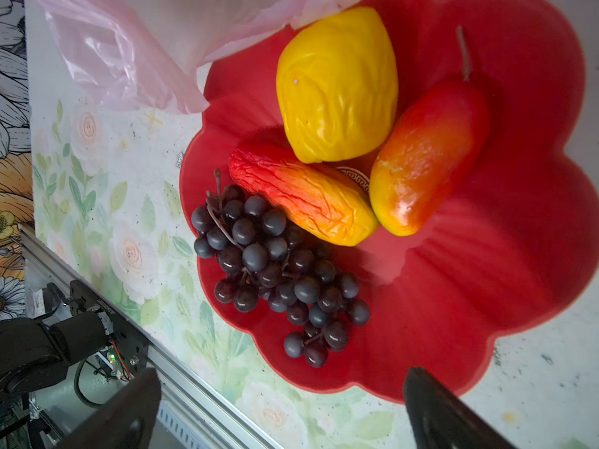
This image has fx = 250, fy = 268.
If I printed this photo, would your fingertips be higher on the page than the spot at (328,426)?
yes
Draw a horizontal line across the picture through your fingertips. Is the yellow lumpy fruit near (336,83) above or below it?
above
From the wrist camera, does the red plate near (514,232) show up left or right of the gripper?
right
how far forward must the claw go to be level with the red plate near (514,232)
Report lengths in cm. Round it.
6cm
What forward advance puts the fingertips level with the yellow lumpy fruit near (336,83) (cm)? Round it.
8cm
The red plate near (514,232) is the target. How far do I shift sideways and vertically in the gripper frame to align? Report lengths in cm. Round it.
13cm to the right / 3cm up
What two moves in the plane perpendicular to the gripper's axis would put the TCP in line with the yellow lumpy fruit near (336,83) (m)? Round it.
0.03m to the right / 0.09m up
